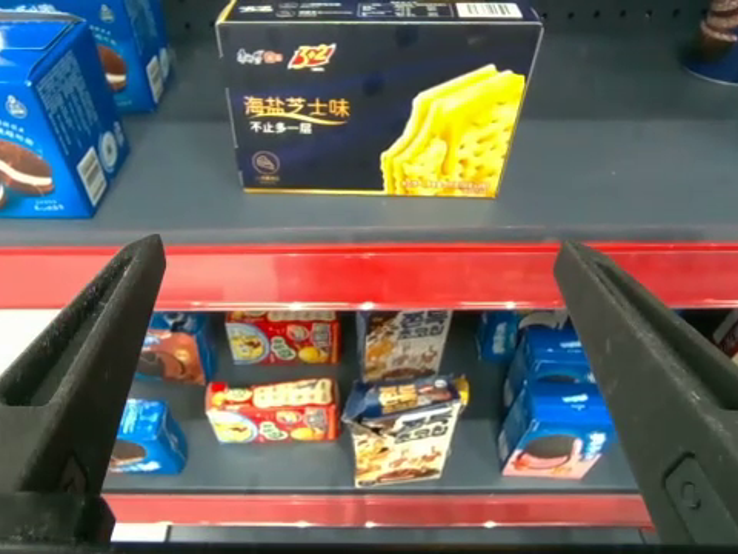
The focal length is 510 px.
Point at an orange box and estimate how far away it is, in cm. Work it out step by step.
Pixel: (280, 413)
Opposite edges: (208, 413), (335, 408)
Apparent span = √((335 - 208)² + (413 - 408)²) = 127 px
Physical span ≈ 15.2 cm
Distance from the camera = focal length × physical span / apparent span = 510 × 15.2 / 127 = 61.0 cm
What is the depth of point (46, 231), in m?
0.317
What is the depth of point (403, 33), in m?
0.253
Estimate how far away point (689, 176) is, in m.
0.342
